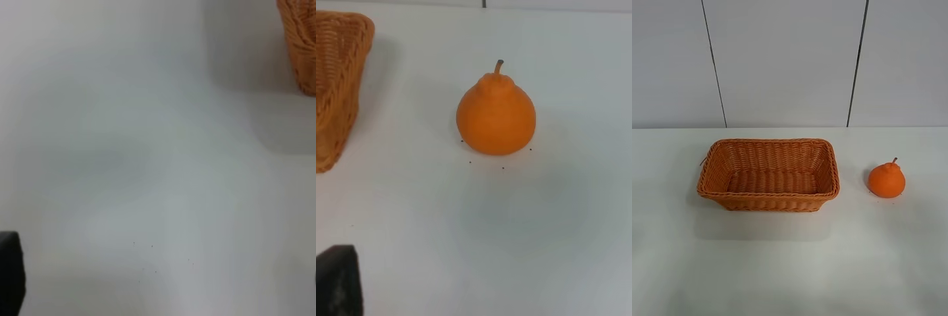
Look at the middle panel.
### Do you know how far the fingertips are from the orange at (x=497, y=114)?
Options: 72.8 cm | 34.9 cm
34.9 cm

